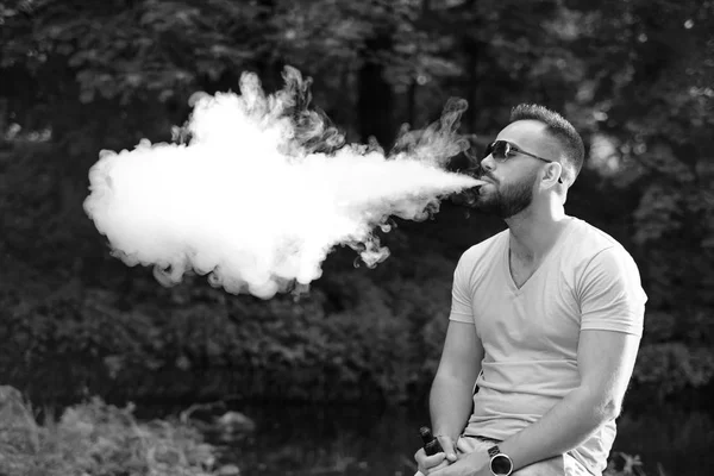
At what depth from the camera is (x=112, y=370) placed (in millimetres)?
10141

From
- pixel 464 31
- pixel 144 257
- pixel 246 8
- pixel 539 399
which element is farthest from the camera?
pixel 464 31

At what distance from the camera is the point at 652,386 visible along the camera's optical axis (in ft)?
36.1

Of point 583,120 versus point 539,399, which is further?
point 583,120

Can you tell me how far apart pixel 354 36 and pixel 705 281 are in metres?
5.05

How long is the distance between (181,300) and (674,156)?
5.39 metres

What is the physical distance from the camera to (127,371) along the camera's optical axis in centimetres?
1023

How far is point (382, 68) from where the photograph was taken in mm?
11141

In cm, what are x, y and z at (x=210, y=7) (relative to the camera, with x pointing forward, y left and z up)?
(929, 139, 218)

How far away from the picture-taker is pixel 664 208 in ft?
32.8

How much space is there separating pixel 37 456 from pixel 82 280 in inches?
223

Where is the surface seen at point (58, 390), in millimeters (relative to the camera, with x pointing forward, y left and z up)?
(9773, 2969, -1523)

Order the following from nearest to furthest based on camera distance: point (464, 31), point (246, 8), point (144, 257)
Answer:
point (144, 257), point (246, 8), point (464, 31)

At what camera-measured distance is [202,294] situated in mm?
10820

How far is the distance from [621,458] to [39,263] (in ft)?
23.0

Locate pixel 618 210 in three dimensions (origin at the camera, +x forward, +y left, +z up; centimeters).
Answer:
(1180, -314, 34)

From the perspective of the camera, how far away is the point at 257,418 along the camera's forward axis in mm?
9898

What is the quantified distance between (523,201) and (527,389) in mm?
593

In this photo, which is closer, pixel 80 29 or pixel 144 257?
pixel 144 257

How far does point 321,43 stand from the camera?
885 cm

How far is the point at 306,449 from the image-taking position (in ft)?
28.4

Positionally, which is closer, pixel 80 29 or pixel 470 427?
pixel 470 427

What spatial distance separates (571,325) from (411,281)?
28.0 feet
